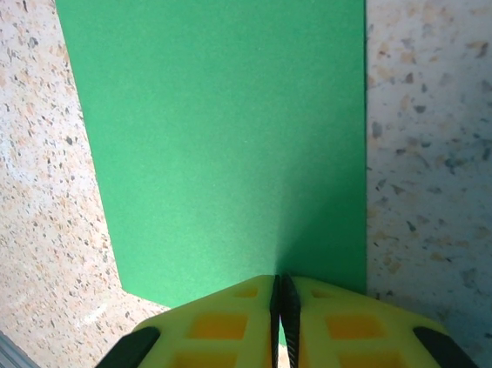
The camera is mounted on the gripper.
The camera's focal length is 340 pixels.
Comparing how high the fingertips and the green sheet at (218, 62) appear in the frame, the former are lower.
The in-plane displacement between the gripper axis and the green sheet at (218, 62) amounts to 0.6 in to the left and 2.3 in up.
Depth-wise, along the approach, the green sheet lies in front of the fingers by 0.6 in.
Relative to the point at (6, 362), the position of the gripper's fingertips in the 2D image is higher.
